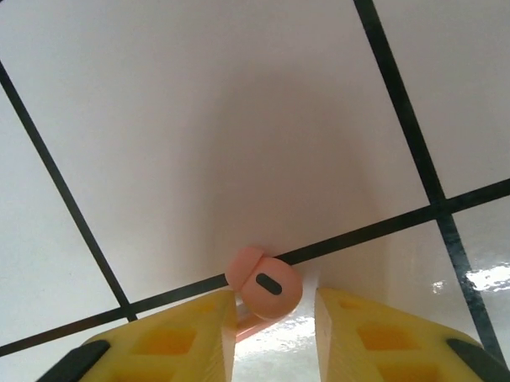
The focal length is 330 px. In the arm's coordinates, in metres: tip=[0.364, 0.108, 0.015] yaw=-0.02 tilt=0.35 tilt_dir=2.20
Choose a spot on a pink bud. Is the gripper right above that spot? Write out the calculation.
Pink bud: at (267, 287)
Going straight down, the gripper lands at: (275, 306)
Gap right in the picture ≈ -0.001 m
Gap up in the picture ≈ 0.008 m
Picture right, in the arm's axes = (cos(yaw), sin(yaw)) = (cos(-0.02), sin(-0.02)) = (1.000, -0.020)
Picture up, in the arm's axes = (-sin(yaw), cos(yaw)) = (0.020, 1.000)
Move = gap right · picture right + gap up · picture up = -0.001 · (1.000, -0.020) + 0.008 · (0.020, 1.000) = (-0.001, 0.008) m
New position = tip + move = (0.364, 0.108) + (-0.001, 0.008) = (0.363, 0.116) m
Length of the move = √((-0.001)² + 0.008²) = 0.008 m
Lined up (within 0.02 m)? 0.008 < 0.02, so yes
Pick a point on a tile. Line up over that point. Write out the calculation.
Tile: at (252, 104)
Going straight down, the gripper lands at: (275, 306)
Gap right in the picture ≈ -0.005 m
Gap up in the picture ≈ 0.055 m
Picture right, in the arm's axes = (cos(yaw), sin(yaw)) = (cos(-0.02), sin(-0.02)) = (1.000, -0.020)
Picture up, in the arm's axes = (-sin(yaw), cos(yaw)) = (0.020, 1.000)
Move = gap right · picture right + gap up · picture up = -0.005 · (1.000, -0.020) + 0.055 · (0.020, 1.000) = (-0.004, 0.055) m
New position = tip + move = (0.364, 0.108) + (-0.004, 0.055) = (0.360, 0.163) m
Length of the move = √((-0.004)² + 0.055²) = 0.055 m
Already lined up (within 0.02 m)? 0.055 ≥ 0.02, so no
